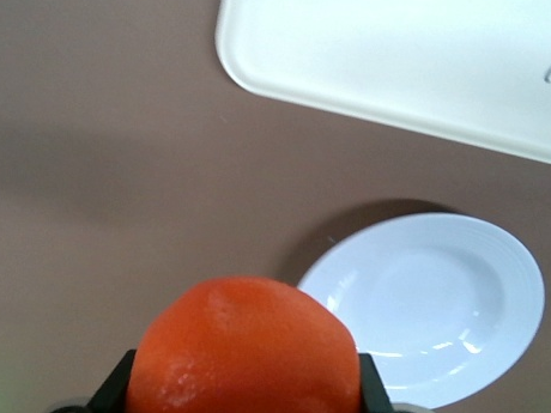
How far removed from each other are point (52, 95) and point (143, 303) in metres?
0.19

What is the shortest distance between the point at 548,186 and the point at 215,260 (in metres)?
0.28

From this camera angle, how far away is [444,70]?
32.3 centimetres

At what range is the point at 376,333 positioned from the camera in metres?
0.42

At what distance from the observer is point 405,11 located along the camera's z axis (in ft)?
1.00

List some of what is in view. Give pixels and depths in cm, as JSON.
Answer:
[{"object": "orange", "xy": [241, 381], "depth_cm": 11.7}]

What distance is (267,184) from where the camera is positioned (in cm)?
36.3

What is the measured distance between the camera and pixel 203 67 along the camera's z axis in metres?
0.32

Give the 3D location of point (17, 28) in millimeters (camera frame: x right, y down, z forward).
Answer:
(-170, -117, 305)

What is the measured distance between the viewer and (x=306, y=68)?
319 millimetres

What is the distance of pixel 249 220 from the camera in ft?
1.24

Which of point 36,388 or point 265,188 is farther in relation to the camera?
point 36,388

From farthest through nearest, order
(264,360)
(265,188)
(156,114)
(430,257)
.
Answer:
1. (430,257)
2. (265,188)
3. (156,114)
4. (264,360)

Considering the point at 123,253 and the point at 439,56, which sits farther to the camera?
the point at 123,253

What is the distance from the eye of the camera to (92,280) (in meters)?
0.40

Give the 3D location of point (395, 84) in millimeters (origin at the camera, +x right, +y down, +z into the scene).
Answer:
(85, -86, 326)

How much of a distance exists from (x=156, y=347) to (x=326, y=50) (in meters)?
0.24

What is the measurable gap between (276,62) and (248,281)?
0.688 feet
